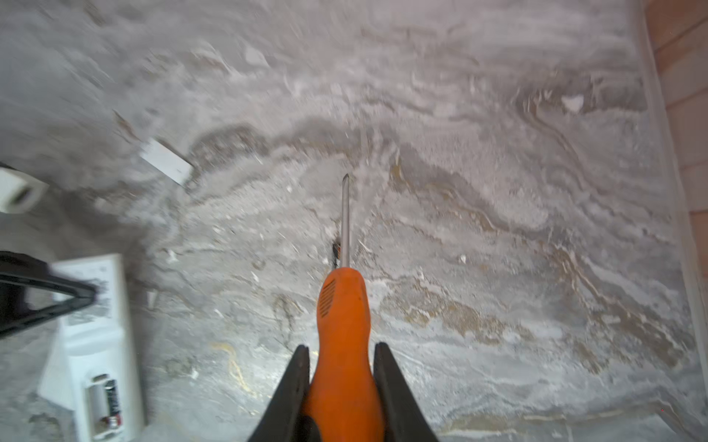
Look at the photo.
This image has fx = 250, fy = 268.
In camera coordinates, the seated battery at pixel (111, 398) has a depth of twenty-five centimetres.
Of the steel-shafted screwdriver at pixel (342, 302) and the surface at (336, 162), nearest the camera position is the steel-shafted screwdriver at pixel (342, 302).
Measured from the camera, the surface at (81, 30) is thirty-four centimetres away.
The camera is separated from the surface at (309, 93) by twenty-nine centimetres.
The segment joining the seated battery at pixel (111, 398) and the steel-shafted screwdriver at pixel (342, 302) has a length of thirty-one centimetres.
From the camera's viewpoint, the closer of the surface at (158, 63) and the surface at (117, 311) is the surface at (117, 311).
